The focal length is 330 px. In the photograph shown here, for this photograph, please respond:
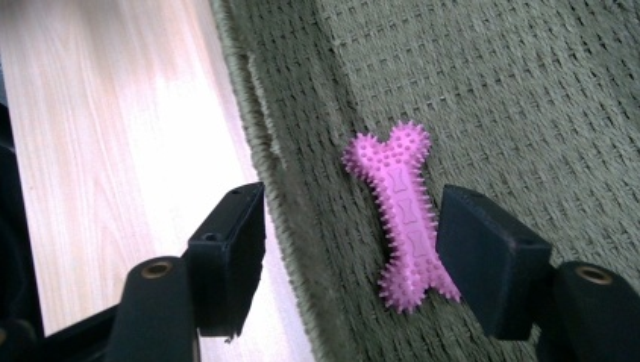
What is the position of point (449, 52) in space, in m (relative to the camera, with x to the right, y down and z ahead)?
(0.098, -0.098, 0.248)

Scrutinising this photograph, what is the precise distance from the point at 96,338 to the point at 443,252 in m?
0.089

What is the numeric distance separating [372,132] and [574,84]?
0.144 metres

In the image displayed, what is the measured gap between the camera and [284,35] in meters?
0.273

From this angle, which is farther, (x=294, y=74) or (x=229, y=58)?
(x=294, y=74)

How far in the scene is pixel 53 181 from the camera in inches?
11.22

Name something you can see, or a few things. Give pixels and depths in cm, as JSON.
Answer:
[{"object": "pink bone toy", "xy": [401, 217], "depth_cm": 20.2}]

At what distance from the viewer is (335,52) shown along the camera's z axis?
262 mm

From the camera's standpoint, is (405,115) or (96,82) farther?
(96,82)

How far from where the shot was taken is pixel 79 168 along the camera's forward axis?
0.283 m

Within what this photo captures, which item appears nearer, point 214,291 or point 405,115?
point 214,291

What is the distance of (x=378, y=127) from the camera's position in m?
0.247

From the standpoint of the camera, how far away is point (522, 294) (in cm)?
6.9

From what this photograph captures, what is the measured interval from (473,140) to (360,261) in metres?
0.118

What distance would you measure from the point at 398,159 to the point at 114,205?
0.231 m

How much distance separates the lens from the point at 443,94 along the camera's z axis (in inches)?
9.57

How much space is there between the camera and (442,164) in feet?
0.765

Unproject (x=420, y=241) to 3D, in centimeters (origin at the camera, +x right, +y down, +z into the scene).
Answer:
(6.1, 3.7, 19.8)
